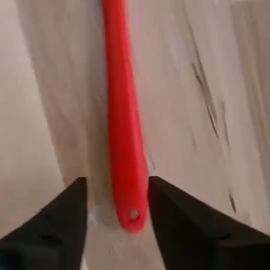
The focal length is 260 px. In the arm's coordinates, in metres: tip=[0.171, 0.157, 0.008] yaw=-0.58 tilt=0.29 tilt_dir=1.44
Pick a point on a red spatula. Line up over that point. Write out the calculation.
Red spatula: at (122, 118)
Going straight down, the gripper lands at: (122, 177)
Offset right in the image ~ -0.001 m
Offset up in the image ~ 0.029 m
Image right, in the arm's axes = (cos(yaw), sin(yaw)) = (cos(-0.58), sin(-0.58)) = (0.836, -0.548)
Image up, in the arm's axes = (-sin(yaw), cos(yaw)) = (0.548, 0.836)
Move = offset right * image right + offset up * image up = -0.001 * (0.836, -0.548) + 0.029 * (0.548, 0.836) = (0.015, 0.025) m
Target = tip + move = (0.171, 0.157) + (0.015, 0.025) = (0.186, 0.182) m
Length of the move = sqrt(0.015**2 + 0.025**2) = 0.029 m
Lined up already (within 0.02 m)? 0.029 >= 0.02, so no
